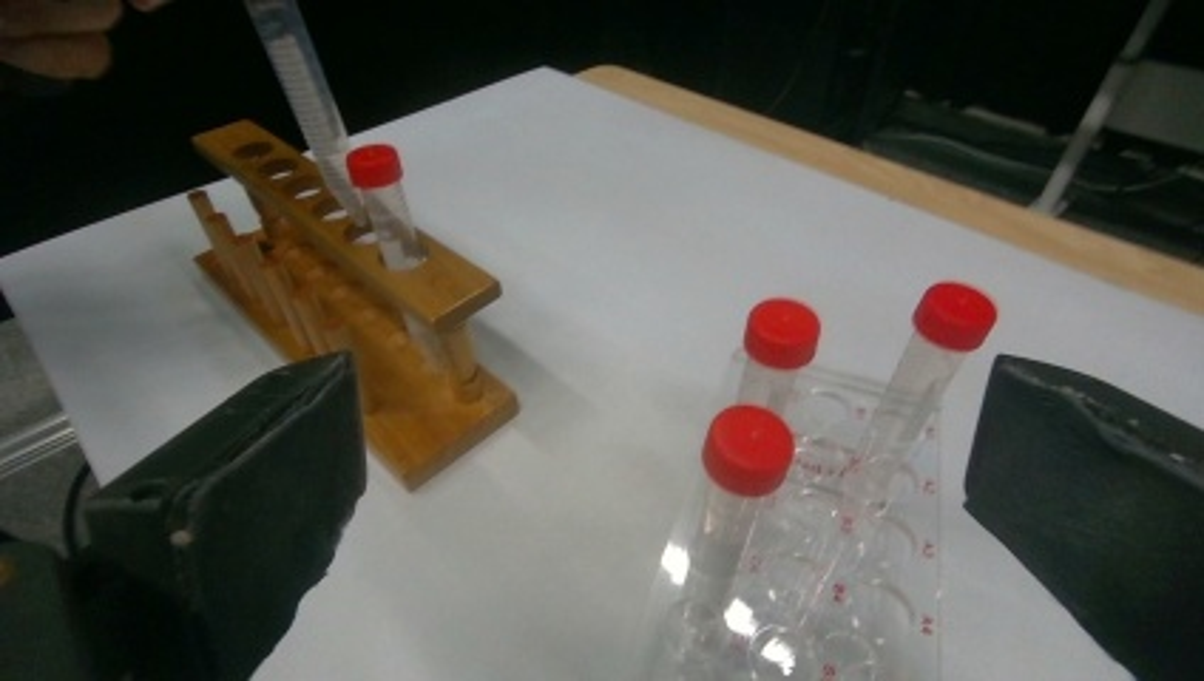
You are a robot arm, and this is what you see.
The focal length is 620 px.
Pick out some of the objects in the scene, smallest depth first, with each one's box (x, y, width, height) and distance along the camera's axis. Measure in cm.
1. red-capped test tube: [684, 406, 111, 204]; 14.5 cm
2. red-capped test tube: [735, 298, 86, 116]; 17.5 cm
3. red-capped test tube: [846, 281, 151, 221]; 17.9 cm
4. clear plastic tube rack: [636, 281, 358, 400]; 18.3 cm
5. red-capped test tube: [346, 145, 80, 125]; 24.1 cm
6. wooden test tube rack: [190, 122, 327, 366]; 37.7 cm

